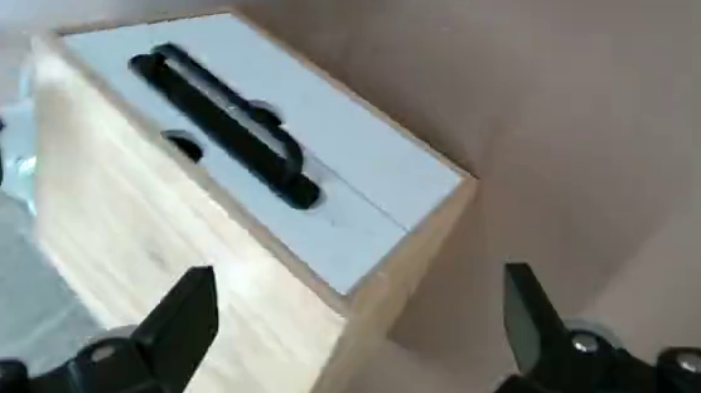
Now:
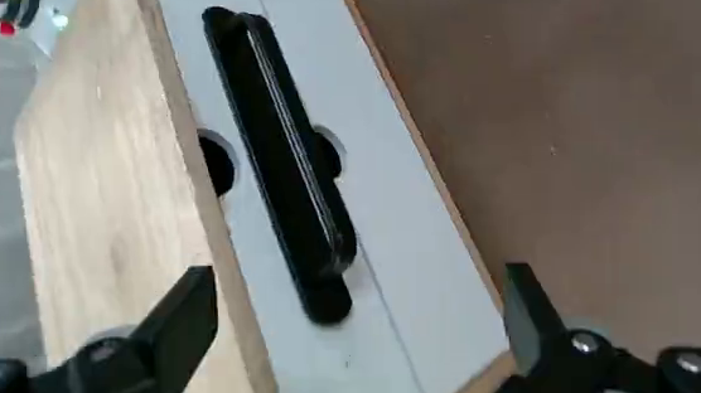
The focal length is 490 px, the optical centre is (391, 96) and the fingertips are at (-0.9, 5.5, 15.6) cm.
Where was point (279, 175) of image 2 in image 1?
[232, 135]
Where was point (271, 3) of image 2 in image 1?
[178, 38]
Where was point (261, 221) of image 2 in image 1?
[234, 167]
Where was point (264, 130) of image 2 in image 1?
[209, 114]
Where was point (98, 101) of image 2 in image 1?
[85, 162]
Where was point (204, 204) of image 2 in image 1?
[189, 171]
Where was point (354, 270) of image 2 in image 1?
[316, 172]
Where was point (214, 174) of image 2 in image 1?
[187, 151]
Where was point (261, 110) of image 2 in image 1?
[201, 103]
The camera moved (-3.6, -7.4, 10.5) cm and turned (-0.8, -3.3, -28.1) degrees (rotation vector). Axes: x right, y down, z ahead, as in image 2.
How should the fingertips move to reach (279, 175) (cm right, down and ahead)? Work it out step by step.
Match in image 1: (232, 135)
Lens distortion: small
With the camera's turn undone = (232, 135) rotated by (0.8, 3.3, 28.1) degrees = (264, 56)
Parallax in y = 56 - 175 = -119 px
Pixels from centre = 56 - 96 = -40 px
Depth = (focal length * move down - pixels from centre * move ahead) / parallax = (490 * (-7.4) - (-40) * 10.5) / (-119) = (-3626 - (-420)) / (-119) = -3206 / (-119) = 26.9 cm
Right of the camera = (x - centre x) * depth / focal length = (279 - 391) * 26.9 / 490 = -6.1 cm
Down from the camera = (y - centre y) * depth / focal length = (175 - 96) * 26.9 / 490 = 4.3 cm
From the fingertips = (right, down, depth) - fingertips = (-6.1, 4.3, 26.9) - (-0.9, 5.5, 15.6) = (-5.2, -1.2, 11.3) cm
Between the fingers? no
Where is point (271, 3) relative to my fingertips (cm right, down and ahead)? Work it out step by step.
Match in image 1: (178, 38)
Lens distortion: small
With the camera's turn undone = (178, 38) rotated by (0.8, 3.3, 28.1) degrees = (262, -53)
Parallax in y = -53 - 3 = -56 px
Pixels from centre = -53 - 96 = -149 px
Depth = (focal length * move down - pixels from centre * move ahead) / parallax = (490 * (-7.4) - (-149) * 10.5) / (-56) = (-3626 - (-1564.5)) / (-56) = -2061.5 / (-56) = 36.8 cm
Right of the camera = (x - centre x) * depth / focal length = (271 - 391) * 36.8 / 490 = -9.0 cm
Down from the camera = (y - centre y) * depth / focal length = (3 - 96) * 36.8 / 490 = -7.0 cm
From the fingertips = (right, down, depth) - fingertips = (-9.0, -7.0, 36.8) - (-0.9, 5.5, 15.6) = (-8.1, -12.5, 21.2) cm
Between the fingers? no
